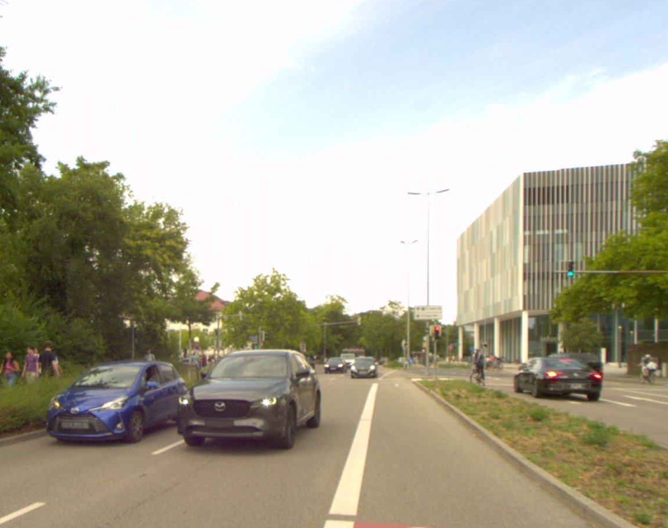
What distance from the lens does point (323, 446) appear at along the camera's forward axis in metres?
9.33

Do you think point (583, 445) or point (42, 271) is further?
point (42, 271)

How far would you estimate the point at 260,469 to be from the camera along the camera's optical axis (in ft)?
24.0

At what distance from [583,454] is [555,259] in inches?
3261

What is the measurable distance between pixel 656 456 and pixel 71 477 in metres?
8.52

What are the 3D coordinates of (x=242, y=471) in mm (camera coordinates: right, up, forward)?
(-1325, -2964, 7242)

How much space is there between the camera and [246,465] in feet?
24.9

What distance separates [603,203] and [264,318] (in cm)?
5268

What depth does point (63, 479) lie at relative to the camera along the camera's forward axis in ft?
20.8

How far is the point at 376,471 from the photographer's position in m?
7.39

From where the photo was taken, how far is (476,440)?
33.3ft

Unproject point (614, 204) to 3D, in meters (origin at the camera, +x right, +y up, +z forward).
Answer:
(36.86, 7.15, 88.34)

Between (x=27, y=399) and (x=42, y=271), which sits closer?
(x=27, y=399)

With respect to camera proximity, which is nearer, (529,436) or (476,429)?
(529,436)

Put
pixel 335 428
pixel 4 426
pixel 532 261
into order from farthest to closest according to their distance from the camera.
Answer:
pixel 532 261 > pixel 335 428 > pixel 4 426

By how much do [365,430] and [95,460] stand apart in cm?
577

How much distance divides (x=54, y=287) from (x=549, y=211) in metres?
76.8

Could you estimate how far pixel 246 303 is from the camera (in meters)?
65.2

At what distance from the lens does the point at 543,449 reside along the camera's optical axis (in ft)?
29.1

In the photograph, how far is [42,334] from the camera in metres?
19.8

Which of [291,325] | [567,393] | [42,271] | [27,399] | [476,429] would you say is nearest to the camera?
[27,399]

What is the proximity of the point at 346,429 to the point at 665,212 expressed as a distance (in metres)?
36.8

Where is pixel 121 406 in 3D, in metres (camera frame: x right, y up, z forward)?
(-3.72, -2.43, 8.49)
